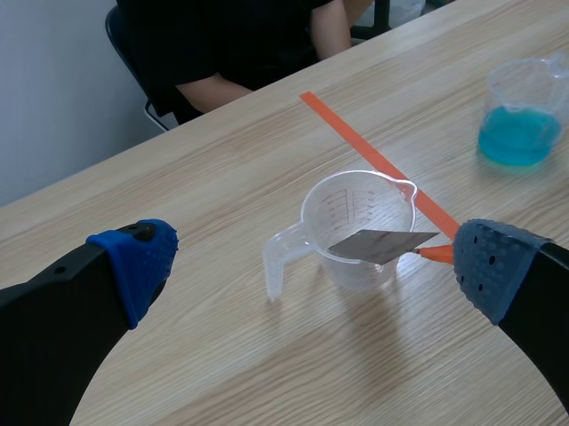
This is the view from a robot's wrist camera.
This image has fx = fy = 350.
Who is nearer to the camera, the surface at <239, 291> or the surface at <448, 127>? surface at <239, 291>
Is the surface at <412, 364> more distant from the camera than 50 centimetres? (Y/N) N
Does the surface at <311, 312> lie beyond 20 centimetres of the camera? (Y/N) Y
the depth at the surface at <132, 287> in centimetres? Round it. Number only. 9
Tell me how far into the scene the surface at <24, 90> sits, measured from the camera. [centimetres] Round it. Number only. 62
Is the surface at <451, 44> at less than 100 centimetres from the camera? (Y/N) Y
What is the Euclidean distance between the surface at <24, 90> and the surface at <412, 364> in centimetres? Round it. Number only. 76
